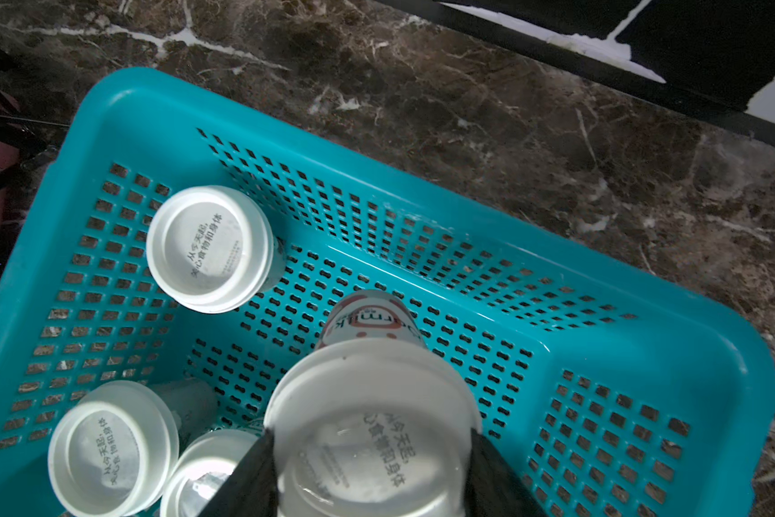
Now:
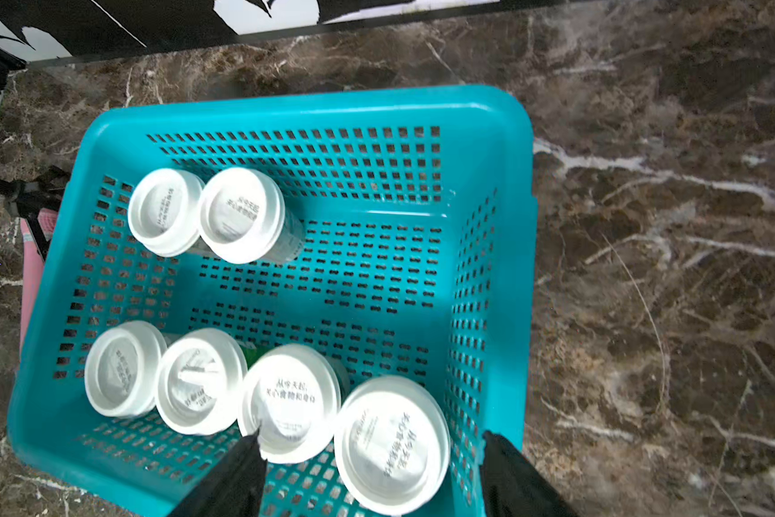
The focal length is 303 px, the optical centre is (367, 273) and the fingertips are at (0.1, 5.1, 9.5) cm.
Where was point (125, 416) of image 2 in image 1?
[106, 516]
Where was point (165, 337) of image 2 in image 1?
[174, 417]
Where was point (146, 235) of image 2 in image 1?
[171, 279]
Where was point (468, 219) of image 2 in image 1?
[587, 384]
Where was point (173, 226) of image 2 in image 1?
[214, 276]
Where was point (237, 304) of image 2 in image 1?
[261, 355]
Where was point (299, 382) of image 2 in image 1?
out of view
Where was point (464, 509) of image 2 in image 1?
out of view
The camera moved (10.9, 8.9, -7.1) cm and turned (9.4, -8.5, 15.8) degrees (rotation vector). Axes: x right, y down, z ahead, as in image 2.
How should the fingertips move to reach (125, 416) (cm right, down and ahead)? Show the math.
Match in image 1: (106, 516)
Lens distortion: small
Corrected for the turn = (106, 516) rotated by (-9.4, 8.5, -15.8) degrees = (223, 643)
Disparity in y = 643 − 416 = 227 px
Pixels from centre = 643 − 273 = 370 px
Depth = (focal length × move down − pixels from centre × move ahead) ÷ disparity = (303 × 8.9 − 370 × (-7.1)) ÷ 227 = (2696.7 − (-2627)) ÷ 227 = 5323.7 ÷ 227 = 23.5 cm
Right of the camera ≈ -18.9 cm
Down from the camera ≈ 10.4 cm
Offset = (right, down, depth) − fingertips = (-18.9, 10.4, 23.5) − (0.1, 5.1, 9.5) = (-19.0, 5.3, 14.0) cm
Between the fingers? no
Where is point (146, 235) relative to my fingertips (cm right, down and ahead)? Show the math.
Match in image 1: (171, 279)
Lens distortion: small
Corrected for the turn = (171, 279) rotated by (-9.4, 8.5, -15.8) degrees = (239, 371)
Disparity in y = 371 − 235 = 136 px
Pixels from centre = 371 − 273 = 98 px
Depth = (focal length × move down − pixels from centre × move ahead) ÷ disparity = (303 × 8.9 − 98 × (-7.1)) ÷ 136 = (2696.7 − (-695.8)) ÷ 136 = 3392.5 ÷ 136 = 24.9 cm
Right of the camera ≈ -18.2 cm
Down from the camera ≈ -2.9 cm
Offset = (right, down, depth) − fingertips = (-18.2, -2.9, 24.9) − (0.1, 5.1, 9.5) = (-18.3, -8.0, 15.4) cm
Between the fingers? no
